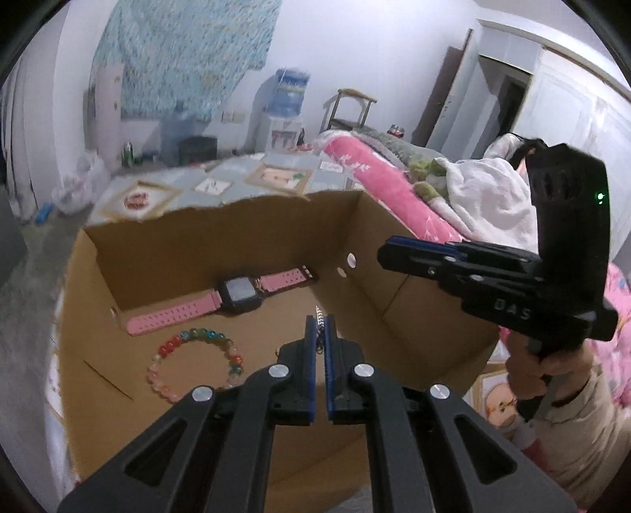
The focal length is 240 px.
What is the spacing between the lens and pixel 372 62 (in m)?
1.478

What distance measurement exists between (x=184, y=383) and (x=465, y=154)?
11.993 ft

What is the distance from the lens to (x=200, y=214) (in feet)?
0.598

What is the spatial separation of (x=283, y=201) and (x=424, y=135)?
2.509 m

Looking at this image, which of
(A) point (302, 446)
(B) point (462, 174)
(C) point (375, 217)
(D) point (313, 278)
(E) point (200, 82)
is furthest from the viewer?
(E) point (200, 82)

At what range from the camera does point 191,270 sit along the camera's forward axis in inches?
8.47

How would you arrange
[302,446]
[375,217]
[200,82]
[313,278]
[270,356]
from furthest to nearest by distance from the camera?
1. [200,82]
2. [313,278]
3. [375,217]
4. [270,356]
5. [302,446]

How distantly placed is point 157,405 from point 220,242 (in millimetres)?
160

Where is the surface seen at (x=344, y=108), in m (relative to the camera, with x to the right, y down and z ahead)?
(0.247, -1.329, 1.735)

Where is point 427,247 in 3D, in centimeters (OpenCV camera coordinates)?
(7.4, -1.2, 14.9)

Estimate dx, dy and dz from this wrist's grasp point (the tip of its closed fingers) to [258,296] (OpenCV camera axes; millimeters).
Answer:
(-59, -3, 113)

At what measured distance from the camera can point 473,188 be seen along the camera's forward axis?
46.2cm

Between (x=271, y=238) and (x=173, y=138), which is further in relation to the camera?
(x=173, y=138)

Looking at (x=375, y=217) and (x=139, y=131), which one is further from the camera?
(x=139, y=131)

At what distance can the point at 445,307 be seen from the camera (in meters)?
0.202

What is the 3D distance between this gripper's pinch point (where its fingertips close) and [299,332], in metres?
0.118

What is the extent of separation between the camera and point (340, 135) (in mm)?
707

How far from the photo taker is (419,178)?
57.0cm

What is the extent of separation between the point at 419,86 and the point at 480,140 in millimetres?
1427

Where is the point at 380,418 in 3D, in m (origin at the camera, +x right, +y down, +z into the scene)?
(0.018, 0.042, 0.056)

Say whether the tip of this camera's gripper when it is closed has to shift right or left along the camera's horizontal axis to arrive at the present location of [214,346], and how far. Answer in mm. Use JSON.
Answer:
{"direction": "left", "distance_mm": 94}

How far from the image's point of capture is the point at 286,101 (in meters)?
1.404

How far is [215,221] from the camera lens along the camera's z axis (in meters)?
0.194

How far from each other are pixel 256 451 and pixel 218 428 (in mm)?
23

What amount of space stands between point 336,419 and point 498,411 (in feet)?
0.992

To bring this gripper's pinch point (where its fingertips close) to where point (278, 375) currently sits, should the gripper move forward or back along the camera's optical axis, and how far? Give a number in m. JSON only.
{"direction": "back", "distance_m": 0.055}

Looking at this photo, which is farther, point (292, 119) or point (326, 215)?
point (292, 119)
